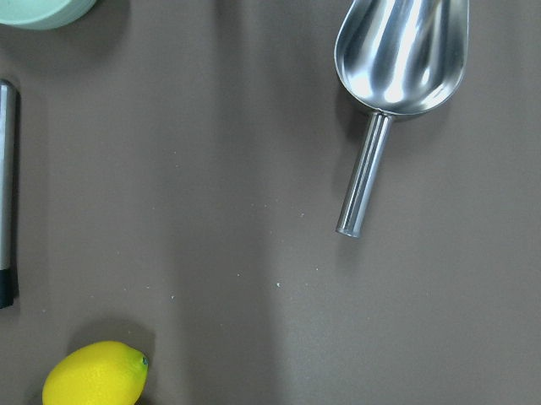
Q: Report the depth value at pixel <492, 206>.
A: 32.9 cm.
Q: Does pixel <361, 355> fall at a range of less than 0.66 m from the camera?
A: Yes.
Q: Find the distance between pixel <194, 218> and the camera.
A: 35.3 cm.
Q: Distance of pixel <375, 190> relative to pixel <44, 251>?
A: 31.1 cm.
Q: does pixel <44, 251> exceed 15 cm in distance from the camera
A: Yes.
